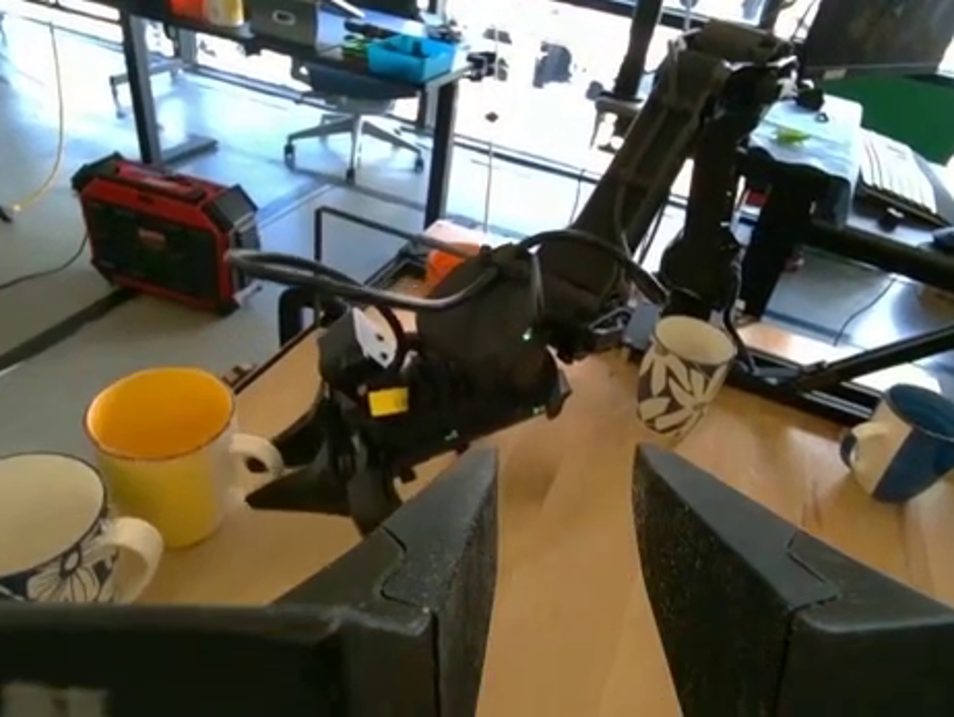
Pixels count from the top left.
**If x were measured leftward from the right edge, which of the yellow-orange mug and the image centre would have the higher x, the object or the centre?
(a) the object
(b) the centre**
(a)

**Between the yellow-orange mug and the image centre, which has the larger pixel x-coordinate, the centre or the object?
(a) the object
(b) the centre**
(b)

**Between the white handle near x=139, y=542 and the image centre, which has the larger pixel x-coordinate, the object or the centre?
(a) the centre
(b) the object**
(a)

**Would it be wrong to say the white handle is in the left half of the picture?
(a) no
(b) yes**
(a)

